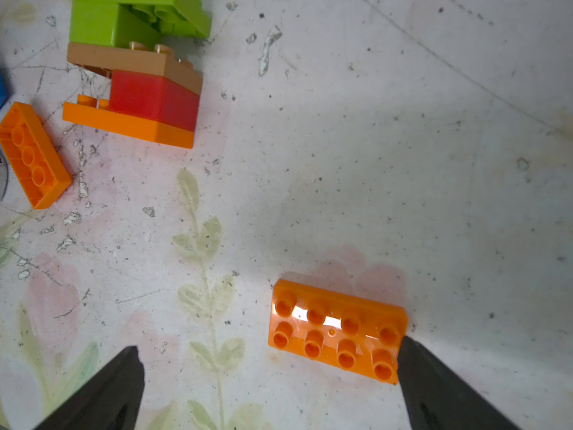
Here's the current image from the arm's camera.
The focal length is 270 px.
farther of the surface at (60,3) and the surface at (294,149): The surface at (60,3)
the surface at (278,156) depth estimate: 14.3 cm
the surface at (407,64)–the surface at (431,223) distance: 6.8 cm
further back: the surface at (204,332) or the surface at (431,223): The surface at (204,332)
viewer distance to the surface at (407,64): 12.4 cm
